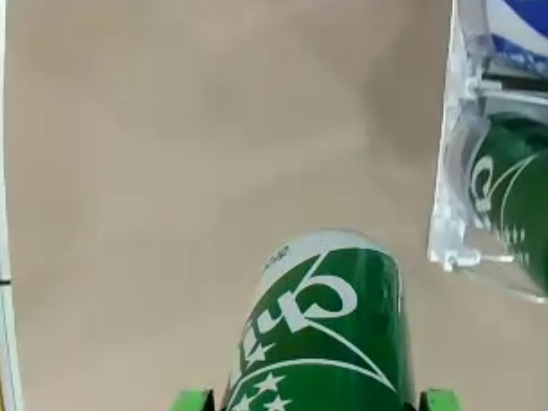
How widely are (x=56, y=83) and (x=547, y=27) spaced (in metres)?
0.23

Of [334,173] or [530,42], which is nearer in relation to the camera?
[530,42]

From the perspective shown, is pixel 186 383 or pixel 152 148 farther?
pixel 186 383

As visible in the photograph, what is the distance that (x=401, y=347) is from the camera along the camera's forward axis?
0.15 m

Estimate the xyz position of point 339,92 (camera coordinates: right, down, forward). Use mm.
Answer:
(30, -53, 299)

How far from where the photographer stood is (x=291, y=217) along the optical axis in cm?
31.6

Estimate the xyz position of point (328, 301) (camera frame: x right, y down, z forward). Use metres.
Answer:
(0.013, 0.023, 0.153)

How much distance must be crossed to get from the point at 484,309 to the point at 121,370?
0.653ft

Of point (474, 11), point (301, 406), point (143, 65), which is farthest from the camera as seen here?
point (143, 65)

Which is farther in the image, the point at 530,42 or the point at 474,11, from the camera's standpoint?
the point at 474,11

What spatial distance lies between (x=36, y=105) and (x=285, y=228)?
138 millimetres

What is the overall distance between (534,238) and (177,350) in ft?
0.69

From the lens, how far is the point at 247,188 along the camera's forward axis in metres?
0.31

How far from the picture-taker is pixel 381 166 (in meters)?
0.31

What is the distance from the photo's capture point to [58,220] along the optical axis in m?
0.32

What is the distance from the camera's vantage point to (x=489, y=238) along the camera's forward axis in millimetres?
313

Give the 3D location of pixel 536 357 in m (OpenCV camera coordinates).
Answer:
(0.145, 0.084, 0.332)

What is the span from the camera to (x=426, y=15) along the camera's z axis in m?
0.29

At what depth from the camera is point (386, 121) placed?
0.989ft

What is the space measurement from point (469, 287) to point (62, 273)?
21.3 cm

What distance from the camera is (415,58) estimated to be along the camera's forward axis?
293mm

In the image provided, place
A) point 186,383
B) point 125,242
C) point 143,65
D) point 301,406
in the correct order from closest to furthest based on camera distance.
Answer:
point 301,406
point 143,65
point 125,242
point 186,383

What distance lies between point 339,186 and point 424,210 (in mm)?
44
